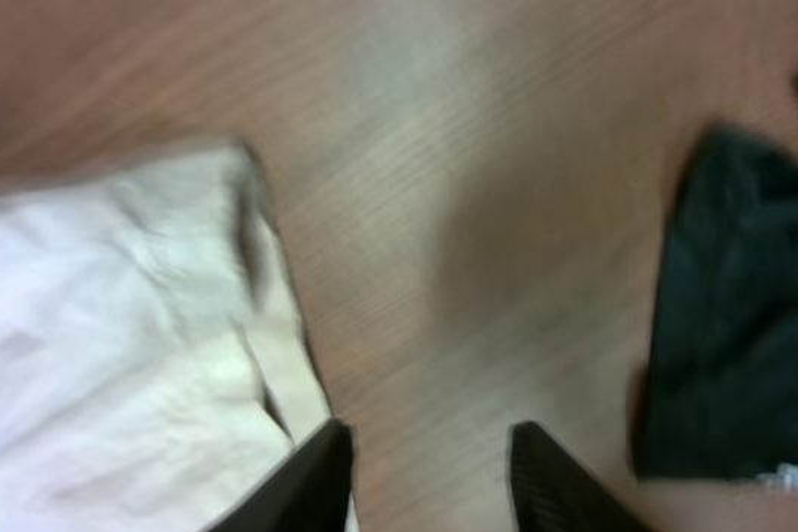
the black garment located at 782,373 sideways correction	141 millimeters to the right.
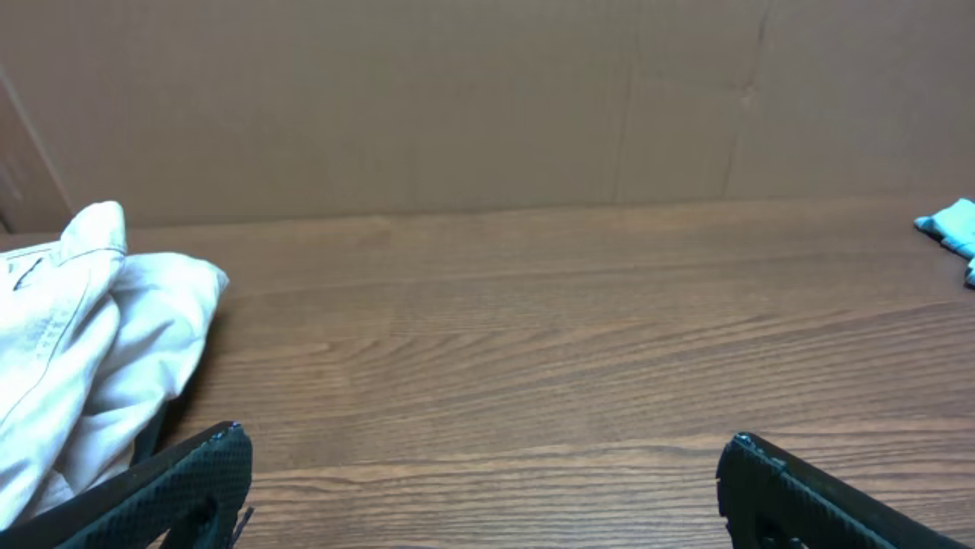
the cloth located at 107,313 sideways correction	227 millimeters to the left.
